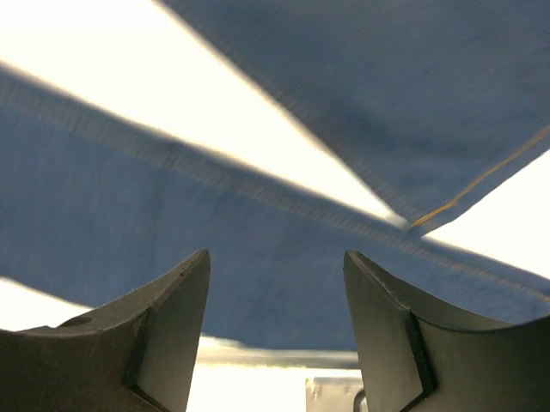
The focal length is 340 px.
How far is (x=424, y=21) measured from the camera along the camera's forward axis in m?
0.170

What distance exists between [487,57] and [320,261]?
0.522 feet

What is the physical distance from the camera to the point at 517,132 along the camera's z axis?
19.4 cm

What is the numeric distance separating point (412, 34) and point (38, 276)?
0.315 meters

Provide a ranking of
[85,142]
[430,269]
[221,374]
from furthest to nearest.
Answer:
[221,374], [430,269], [85,142]

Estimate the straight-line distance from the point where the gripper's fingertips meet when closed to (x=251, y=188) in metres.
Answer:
0.083

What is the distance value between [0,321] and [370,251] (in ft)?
1.075

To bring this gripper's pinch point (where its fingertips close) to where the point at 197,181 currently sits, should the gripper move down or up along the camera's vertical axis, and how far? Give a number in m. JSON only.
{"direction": "up", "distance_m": 0.041}

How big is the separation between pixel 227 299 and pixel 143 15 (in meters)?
0.201

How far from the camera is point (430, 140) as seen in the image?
0.199 metres

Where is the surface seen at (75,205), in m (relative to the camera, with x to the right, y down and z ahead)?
(-0.142, -0.002, 0.233)

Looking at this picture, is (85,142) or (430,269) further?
(430,269)

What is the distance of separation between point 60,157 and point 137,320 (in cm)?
18.8

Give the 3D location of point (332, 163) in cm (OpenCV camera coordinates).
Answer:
(3.3, -2.8, 21.0)

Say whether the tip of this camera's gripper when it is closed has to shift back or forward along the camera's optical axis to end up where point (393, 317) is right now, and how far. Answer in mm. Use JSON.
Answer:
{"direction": "back", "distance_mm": 62}

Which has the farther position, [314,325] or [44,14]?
[314,325]

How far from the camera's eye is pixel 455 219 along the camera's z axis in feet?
0.736

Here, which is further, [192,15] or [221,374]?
[221,374]

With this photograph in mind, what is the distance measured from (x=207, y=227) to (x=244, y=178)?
4.7 cm

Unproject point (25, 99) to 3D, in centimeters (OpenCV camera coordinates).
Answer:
(-15.2, -6.5, 20.0)

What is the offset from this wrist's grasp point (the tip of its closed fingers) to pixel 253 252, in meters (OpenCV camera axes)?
(-0.017, 0.009, 0.098)

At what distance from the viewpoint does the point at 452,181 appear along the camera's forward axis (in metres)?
0.211

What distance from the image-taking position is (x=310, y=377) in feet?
1.033

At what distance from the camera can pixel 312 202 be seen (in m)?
0.224

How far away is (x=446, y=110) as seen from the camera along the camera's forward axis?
190 millimetres

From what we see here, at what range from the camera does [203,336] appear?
294mm

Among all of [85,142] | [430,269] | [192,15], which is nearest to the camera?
[192,15]
